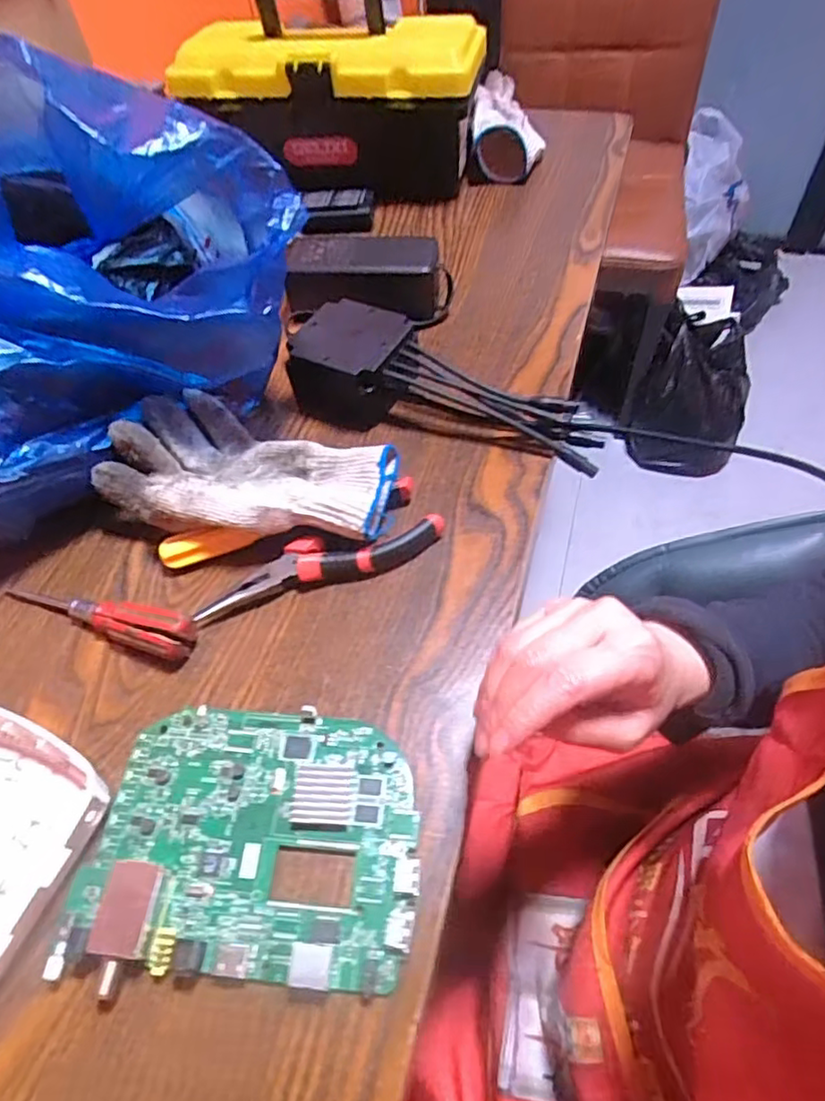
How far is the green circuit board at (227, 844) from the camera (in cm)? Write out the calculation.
Edges: (68, 891), (419, 891)
True size ~ 16.9 cm
Size in the image = 419 - 68 = 351 px
Focal length ~ 630 px
Distance = focal length * true size / size in the image = 630 * 16.9 / 351 = 30.3 cm
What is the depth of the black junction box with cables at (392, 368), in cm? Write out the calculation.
Edges: (286, 346), (616, 428)
True size ~ 25.1 cm
Size in the image = sqrt((616 - 286)**2 + (428 - 346)**2) = 340 px
Distance = focal length * true size / size in the image = 630 * 25.1 / 340 = 46.5 cm
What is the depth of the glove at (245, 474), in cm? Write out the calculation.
Edges: (109, 437), (386, 517)
True size ~ 19.3 cm
Size in the image = sqrt((386 - 109)**2 + (517 - 437)**2) = 288 px
Distance = focal length * true size / size in the image = 630 * 19.3 / 288 = 42.2 cm
